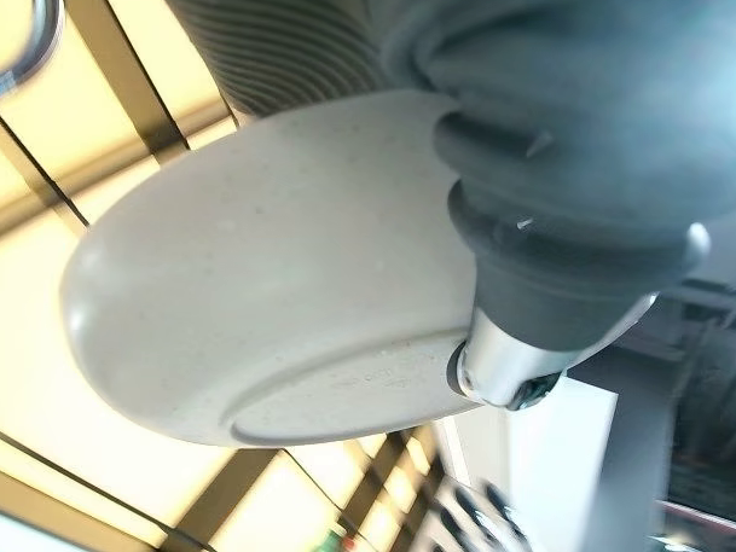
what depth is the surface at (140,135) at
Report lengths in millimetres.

Somewhere near 572 mm.

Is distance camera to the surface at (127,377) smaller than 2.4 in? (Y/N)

N

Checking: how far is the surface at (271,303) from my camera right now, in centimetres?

The depth is 12.3 cm.

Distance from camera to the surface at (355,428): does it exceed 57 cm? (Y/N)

N

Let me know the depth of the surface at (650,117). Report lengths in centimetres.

Roughly 7.3 cm from the viewpoint.

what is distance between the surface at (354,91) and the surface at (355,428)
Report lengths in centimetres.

~21.4 cm

